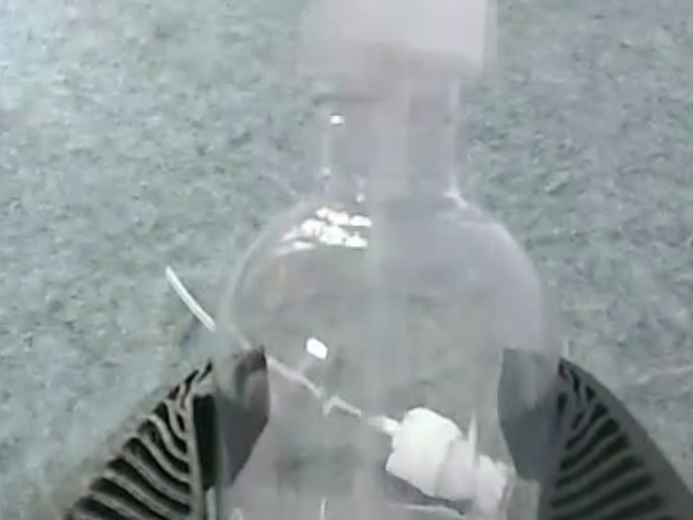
Compute the depth of the spot at pixel column 627, row 298 in camera coordinates. [inches] Roughly is fine. Answer: 13
Compute the depth of the spot at pixel column 532, row 422 in camera coordinates. [inches] Roughly is fine. Answer: 4
Compute the depth of the spot at pixel column 31, row 181 in camera coordinates. [inches] Roughly is fine. Answer: 15
